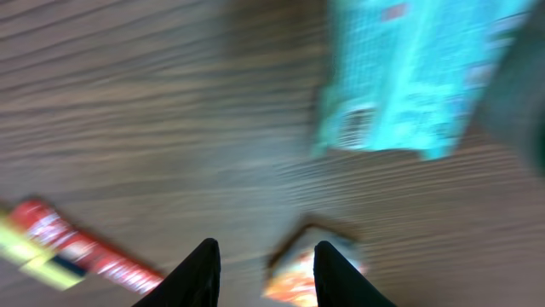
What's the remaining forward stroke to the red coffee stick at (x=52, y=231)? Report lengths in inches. It's 3.7 inches.
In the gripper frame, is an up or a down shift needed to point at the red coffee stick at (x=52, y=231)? Go down.
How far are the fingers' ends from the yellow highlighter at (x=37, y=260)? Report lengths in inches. 9.4 inches from the fingertips.
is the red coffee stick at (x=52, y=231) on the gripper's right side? No.
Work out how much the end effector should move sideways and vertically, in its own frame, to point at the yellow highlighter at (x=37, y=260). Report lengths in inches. Shift 7.6 inches left and 4.1 inches down.
